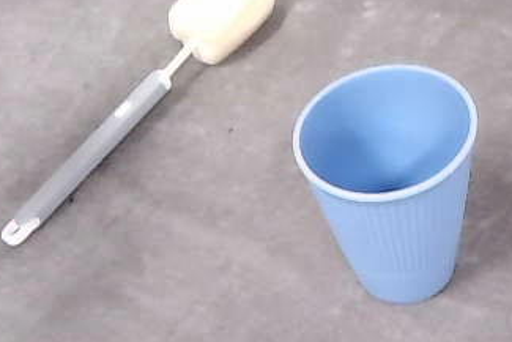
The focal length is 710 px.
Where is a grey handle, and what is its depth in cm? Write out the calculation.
Position in the image: (144, 96)
Opposite edges: (6, 241), (166, 75)
Apparent size = √((166 − 6)² + (241 − 75)²) = 231 px
Real size ≈ 16.1 cm
Depth = focal length × real size ÷ apparent size = 710 × 16.1 ÷ 231 = 49.5 cm
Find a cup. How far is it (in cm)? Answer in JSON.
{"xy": [385, 139], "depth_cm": 36.0}
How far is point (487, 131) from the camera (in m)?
0.438
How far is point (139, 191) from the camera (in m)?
0.478
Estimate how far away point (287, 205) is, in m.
0.442
